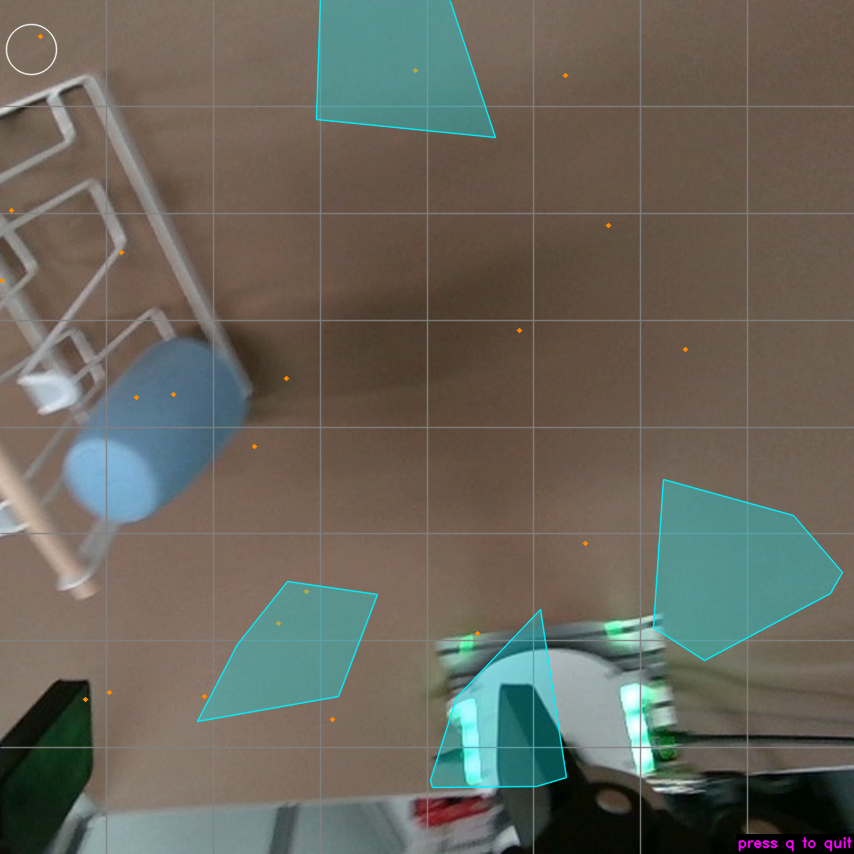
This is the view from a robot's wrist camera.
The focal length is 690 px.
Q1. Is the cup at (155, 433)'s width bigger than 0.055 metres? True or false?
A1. True

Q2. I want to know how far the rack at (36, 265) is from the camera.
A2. About 0.460 metres

